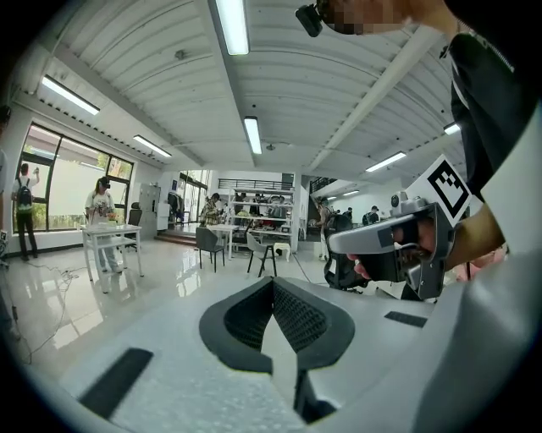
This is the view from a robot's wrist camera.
Operator: If you measured straight from the surface at (192,150) to the surface at (252,264) with a ruler, what would you get?
(a) 361 centimetres (b) 805 centimetres (c) 1202 centimetres (d) 539 centimetres
Robot: (a)
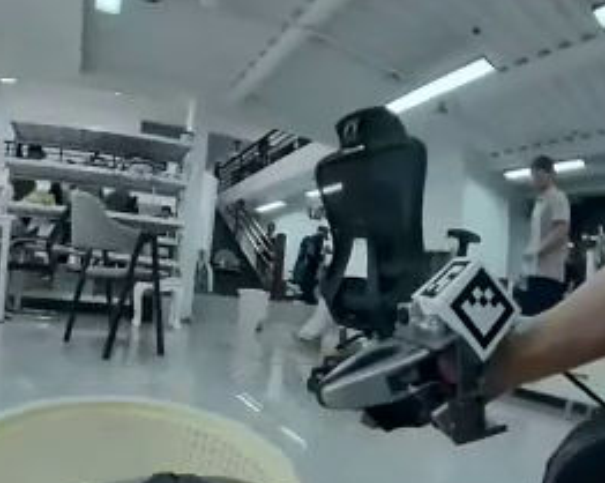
Operator: If you measured straight from the surface at (33,172) to the surface at (379,139) with a ruler, what would you get?
(a) 316 centimetres (b) 197 centimetres (c) 123 centimetres
Robot: (a)
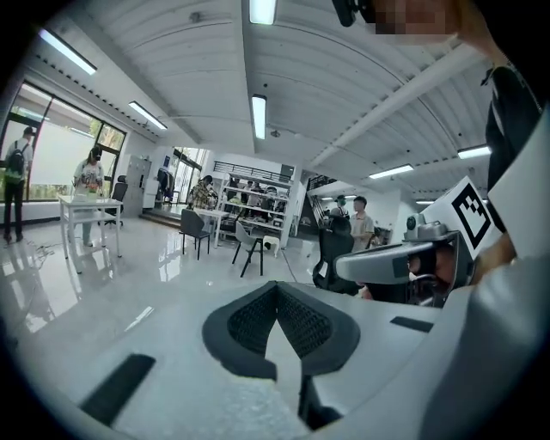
Operator: If you measured straight from the surface at (296,116) to the surface at (223,199) with a ruler, what would you get?
(a) 274 centimetres (b) 877 centimetres (c) 490 centimetres
Robot: (a)
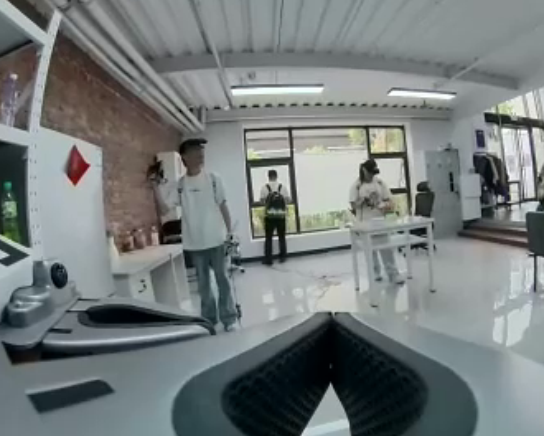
Operator: If you measured straight from the surface at (468,78) to the surface at (506,347) with a ruler, what would you get?
(a) 517 centimetres (b) 364 centimetres
Robot: (b)
